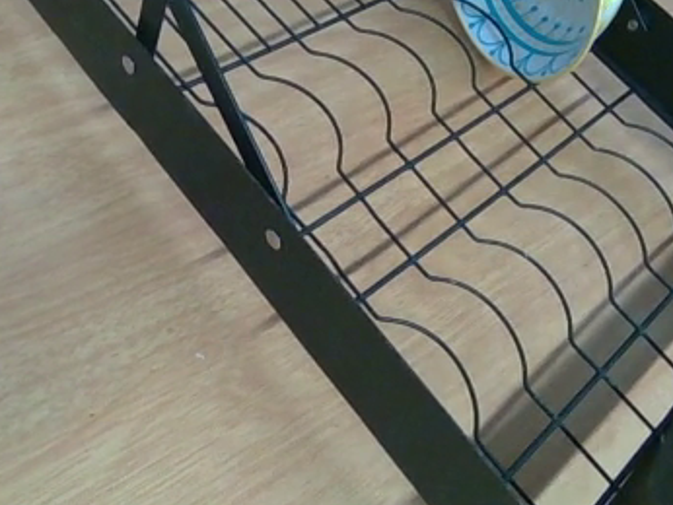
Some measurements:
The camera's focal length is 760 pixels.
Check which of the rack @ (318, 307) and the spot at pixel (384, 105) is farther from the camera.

The spot at pixel (384, 105).

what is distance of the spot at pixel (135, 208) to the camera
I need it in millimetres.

335 mm.

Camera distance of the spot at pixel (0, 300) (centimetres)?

29.7 cm.

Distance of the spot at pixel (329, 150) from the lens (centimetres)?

38.6 cm.

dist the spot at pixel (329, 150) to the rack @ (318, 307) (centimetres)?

12.7 cm.

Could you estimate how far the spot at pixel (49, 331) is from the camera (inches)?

11.7 in.

